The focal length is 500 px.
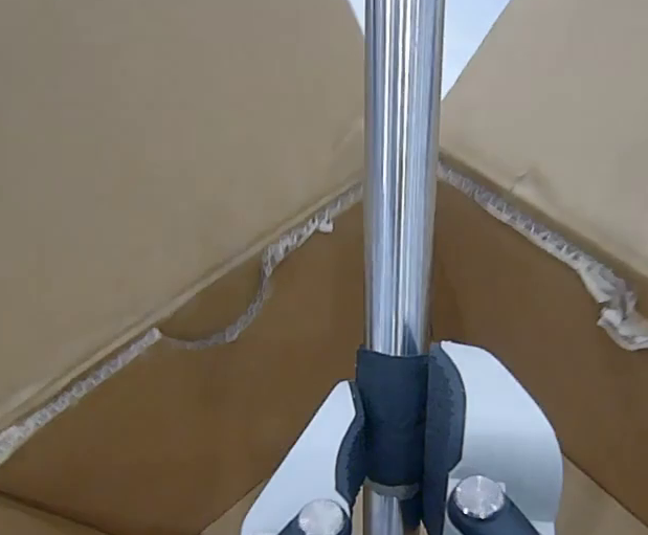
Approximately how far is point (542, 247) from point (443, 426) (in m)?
0.131

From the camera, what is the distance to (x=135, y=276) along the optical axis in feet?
0.698

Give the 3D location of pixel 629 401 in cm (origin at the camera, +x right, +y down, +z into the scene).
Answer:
(13.8, 6.2, 20.7)

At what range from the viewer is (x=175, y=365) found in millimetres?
227

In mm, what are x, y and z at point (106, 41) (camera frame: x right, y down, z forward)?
(-74, -75, 201)

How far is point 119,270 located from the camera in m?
0.211

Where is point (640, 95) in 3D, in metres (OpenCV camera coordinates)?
(0.126, -0.070, 0.199)

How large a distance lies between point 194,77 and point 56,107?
47 millimetres

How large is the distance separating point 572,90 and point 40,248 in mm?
219

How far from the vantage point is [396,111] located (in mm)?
110

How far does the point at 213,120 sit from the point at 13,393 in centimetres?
12.7

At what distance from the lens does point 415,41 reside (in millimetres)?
105

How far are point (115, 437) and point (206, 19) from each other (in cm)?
17.3

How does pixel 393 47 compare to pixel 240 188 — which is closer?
pixel 393 47

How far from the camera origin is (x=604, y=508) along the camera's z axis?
0.252m

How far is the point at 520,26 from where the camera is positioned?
0.794ft

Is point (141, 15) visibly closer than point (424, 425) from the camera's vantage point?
No

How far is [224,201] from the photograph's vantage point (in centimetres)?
21.9

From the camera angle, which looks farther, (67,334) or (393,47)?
(67,334)

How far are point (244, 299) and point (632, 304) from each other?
6.41 inches

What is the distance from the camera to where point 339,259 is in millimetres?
244
